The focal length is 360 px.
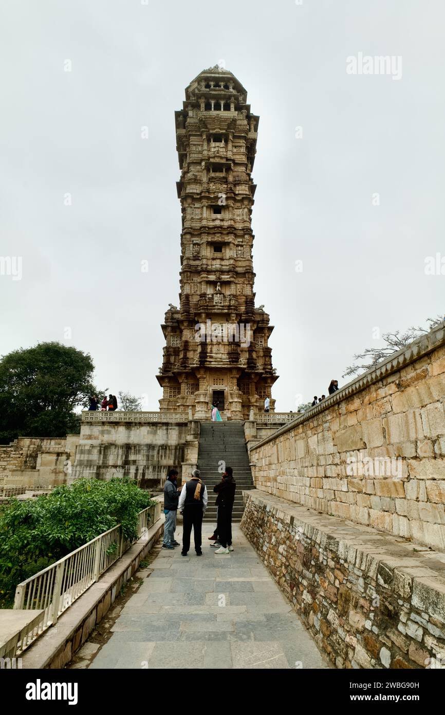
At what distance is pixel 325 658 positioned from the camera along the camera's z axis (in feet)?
11.8

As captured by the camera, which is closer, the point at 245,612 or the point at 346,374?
the point at 245,612

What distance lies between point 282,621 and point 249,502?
253 inches

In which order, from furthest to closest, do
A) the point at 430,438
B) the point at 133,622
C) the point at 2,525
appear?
the point at 2,525
the point at 133,622
the point at 430,438

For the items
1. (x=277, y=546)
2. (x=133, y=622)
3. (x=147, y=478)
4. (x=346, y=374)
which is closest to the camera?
(x=133, y=622)

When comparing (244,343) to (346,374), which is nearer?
(346,374)

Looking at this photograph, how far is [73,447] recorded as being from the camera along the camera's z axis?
786 inches

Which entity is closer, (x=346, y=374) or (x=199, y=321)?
(x=346, y=374)

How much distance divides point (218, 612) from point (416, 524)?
2937 millimetres

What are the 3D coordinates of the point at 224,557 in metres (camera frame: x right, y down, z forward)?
(0.05, 4.28, 7.82)

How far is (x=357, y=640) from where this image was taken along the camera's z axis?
3070 millimetres

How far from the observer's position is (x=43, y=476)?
882 inches

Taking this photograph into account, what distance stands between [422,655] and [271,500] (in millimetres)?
6899

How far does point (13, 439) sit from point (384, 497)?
34707mm

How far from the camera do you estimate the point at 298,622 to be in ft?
14.8

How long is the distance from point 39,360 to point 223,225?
2215 cm

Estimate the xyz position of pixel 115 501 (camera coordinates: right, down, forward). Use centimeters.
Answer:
(-199, 267, 678)

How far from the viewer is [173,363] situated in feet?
101

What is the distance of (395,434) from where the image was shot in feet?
13.3

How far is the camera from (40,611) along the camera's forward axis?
3.25 metres

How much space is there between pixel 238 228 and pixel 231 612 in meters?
31.4

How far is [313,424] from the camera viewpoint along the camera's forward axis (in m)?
7.15

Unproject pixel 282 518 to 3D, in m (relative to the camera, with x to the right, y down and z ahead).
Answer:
(1.08, 2.90, 6.55)
